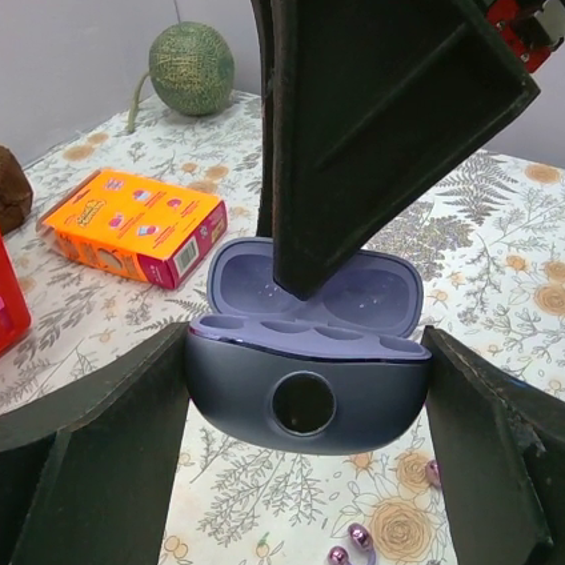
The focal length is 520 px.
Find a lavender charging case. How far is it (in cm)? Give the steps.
Position in the image: (321, 376)
Endpoints: (189, 333), (428, 364)
Size in pixels = √((428 − 189)² + (364 − 333)²) = 241 px
Physical size ≈ 5.9 cm
Depth = focal length × physical size ÷ size in pixels = 520 × 5.9 ÷ 241 = 12.7 cm
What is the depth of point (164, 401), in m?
0.119
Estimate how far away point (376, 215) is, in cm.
14.1
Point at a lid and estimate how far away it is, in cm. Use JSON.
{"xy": [375, 296], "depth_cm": 15.6}
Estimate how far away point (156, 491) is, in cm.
11.4
